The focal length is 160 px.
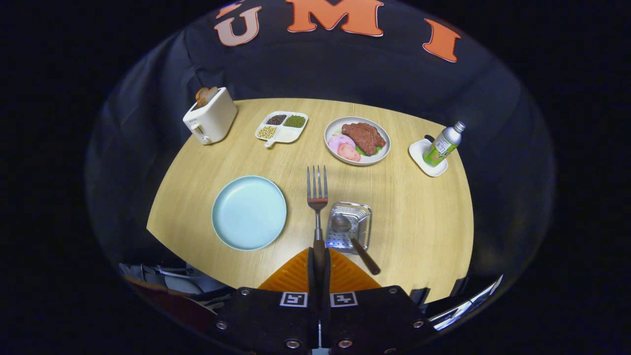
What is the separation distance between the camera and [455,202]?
1.166 feet

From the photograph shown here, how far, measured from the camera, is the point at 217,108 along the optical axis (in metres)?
0.410

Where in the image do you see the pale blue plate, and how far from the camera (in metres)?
(249,212), 0.361 metres

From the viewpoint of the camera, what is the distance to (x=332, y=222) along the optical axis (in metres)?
0.326

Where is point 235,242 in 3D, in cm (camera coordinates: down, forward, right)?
(15.6, 31.9, -19.6)

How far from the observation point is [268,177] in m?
0.415

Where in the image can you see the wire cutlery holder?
(351, 227)

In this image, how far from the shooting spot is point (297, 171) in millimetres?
423

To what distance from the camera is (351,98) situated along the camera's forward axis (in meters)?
0.635

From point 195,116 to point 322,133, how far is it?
427 millimetres

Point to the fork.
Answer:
(317, 195)

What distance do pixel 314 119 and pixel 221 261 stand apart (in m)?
0.579

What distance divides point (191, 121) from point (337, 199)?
0.534 meters

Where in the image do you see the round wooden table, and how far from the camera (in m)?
(424, 222), 0.339 m

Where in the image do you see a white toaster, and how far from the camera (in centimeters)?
(210, 117), 38.8 centimeters

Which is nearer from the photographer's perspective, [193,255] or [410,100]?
[193,255]

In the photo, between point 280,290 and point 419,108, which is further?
point 419,108

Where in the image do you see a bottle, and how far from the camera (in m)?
(443,144), 0.319 m

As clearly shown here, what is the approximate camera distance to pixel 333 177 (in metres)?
0.411

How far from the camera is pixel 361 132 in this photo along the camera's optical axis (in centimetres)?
44.4

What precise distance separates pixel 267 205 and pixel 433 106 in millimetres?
815

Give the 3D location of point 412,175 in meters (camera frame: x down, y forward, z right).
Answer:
(-0.029, 0.405, 0.264)

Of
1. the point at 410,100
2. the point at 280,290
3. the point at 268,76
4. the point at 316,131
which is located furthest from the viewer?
the point at 268,76
